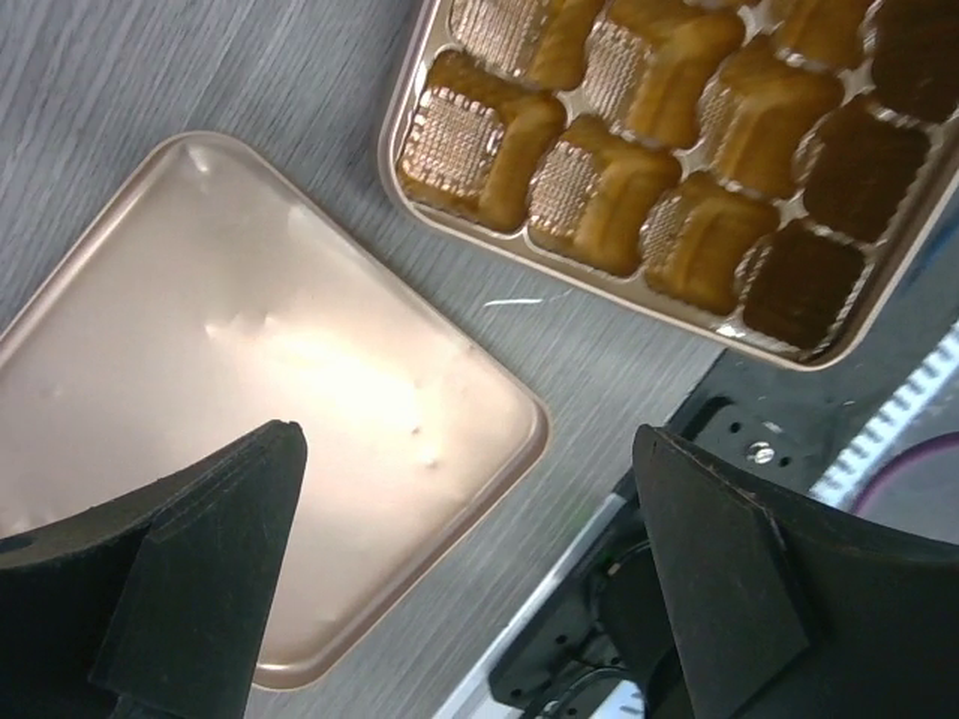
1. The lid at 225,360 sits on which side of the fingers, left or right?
left
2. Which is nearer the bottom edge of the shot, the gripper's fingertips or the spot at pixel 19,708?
the spot at pixel 19,708
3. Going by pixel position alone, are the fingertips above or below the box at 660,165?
below
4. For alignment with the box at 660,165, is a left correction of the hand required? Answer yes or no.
no
